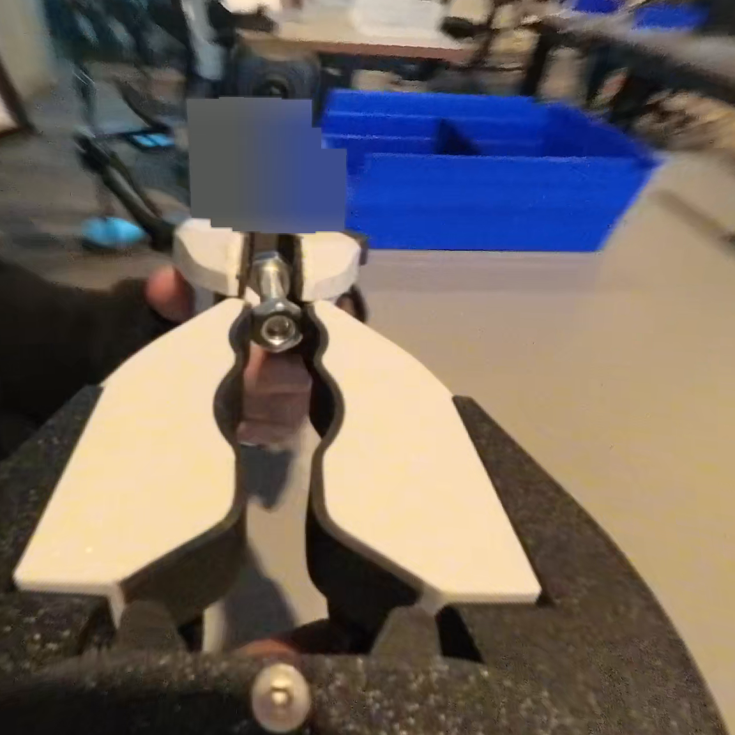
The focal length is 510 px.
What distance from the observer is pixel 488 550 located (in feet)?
0.235

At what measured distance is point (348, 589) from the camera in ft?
0.244

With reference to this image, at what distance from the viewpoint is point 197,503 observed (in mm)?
70

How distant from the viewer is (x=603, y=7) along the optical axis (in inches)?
131.46

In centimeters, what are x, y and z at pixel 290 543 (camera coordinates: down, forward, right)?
(9.3, 27.8, -4.5)

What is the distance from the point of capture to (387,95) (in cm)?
61.6

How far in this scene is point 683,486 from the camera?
1.174 ft

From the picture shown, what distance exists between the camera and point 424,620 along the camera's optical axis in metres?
0.062

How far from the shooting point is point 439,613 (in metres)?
0.066

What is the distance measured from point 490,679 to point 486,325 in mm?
414

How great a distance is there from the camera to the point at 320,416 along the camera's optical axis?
0.104 metres

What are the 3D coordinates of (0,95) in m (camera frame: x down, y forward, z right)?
(-0.337, 0.545, -0.455)

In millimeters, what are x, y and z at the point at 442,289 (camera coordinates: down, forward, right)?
(-73, 490, 61)
